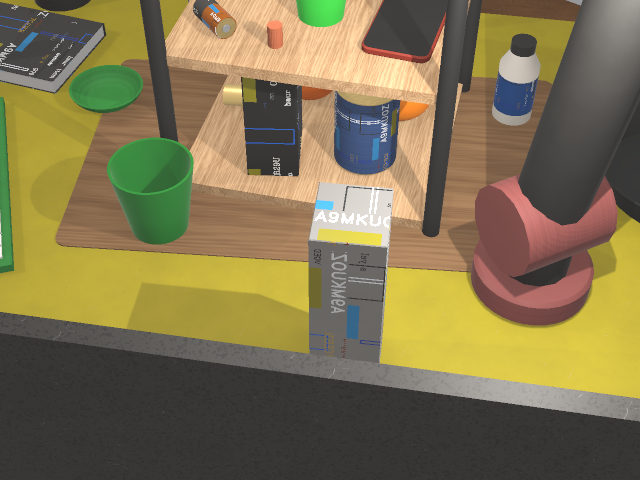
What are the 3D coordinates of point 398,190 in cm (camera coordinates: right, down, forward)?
(9.0, -5.7, 112.6)

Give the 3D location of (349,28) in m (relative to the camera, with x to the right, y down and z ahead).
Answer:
(0.032, -0.226, 1.044)

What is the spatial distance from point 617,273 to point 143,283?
511 millimetres

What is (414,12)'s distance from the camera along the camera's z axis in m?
1.051

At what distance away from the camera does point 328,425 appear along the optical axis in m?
0.763

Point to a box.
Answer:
(348, 270)

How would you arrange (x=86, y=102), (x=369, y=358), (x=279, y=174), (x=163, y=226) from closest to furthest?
1. (x=369, y=358)
2. (x=163, y=226)
3. (x=279, y=174)
4. (x=86, y=102)

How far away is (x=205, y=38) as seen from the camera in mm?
1030

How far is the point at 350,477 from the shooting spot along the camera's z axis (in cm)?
81.3

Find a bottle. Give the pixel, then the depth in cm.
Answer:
(517, 82), 118.1 cm

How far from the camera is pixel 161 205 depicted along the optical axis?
3.374ft

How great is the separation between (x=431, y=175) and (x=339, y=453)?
1.164ft

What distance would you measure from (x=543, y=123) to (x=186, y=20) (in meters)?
0.414

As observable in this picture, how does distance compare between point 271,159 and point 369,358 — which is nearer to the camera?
point 369,358

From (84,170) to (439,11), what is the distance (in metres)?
0.457

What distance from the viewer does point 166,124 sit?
106.5cm

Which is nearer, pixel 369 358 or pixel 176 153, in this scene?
pixel 369 358

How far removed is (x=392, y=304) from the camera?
102.6cm

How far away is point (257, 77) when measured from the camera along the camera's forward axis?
39.42 inches
